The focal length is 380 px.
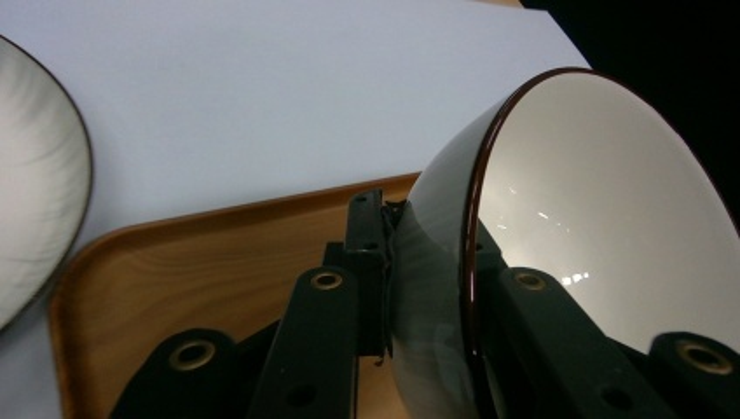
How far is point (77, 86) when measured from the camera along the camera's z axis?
204mm

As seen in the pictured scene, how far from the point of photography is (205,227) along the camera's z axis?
0.628ft

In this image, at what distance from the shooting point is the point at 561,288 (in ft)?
0.229

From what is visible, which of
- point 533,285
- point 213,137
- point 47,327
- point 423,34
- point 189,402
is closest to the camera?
point 189,402

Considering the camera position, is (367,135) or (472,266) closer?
(472,266)

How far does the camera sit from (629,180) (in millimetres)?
165

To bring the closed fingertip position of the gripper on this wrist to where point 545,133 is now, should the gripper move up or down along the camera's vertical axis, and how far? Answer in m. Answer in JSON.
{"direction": "up", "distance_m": 0.034}

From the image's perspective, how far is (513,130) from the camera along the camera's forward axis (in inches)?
5.99

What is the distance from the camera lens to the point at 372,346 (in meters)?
0.079

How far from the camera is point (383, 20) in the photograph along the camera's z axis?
1.185ft

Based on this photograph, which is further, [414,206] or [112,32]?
[112,32]

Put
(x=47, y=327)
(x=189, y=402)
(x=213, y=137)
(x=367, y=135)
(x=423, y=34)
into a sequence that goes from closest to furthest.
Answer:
(x=189, y=402)
(x=47, y=327)
(x=213, y=137)
(x=367, y=135)
(x=423, y=34)

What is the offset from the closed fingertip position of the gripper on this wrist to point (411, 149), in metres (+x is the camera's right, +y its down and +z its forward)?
(0.022, -0.049, 0.181)

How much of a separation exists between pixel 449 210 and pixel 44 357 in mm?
169

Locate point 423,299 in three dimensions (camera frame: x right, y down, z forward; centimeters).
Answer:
(1.2, 2.0, 8.3)

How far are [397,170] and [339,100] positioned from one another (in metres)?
0.069

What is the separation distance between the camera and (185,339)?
2.41 inches

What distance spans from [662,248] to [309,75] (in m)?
0.241

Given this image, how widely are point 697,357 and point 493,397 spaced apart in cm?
3.3

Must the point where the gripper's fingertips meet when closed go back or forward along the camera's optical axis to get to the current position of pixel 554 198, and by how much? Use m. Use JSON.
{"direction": "forward", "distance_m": 0.065}

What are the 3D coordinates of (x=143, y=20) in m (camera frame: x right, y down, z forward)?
(-0.147, -0.123, 0.244)

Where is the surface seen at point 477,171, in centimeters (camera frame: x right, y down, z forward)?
(2.3, -0.8, 8.3)

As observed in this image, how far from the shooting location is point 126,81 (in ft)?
0.714

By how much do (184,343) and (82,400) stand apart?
4.90 inches

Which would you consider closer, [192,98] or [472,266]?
[472,266]

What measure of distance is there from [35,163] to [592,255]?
10.04 inches

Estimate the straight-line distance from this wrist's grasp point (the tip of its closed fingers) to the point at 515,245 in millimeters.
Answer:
93
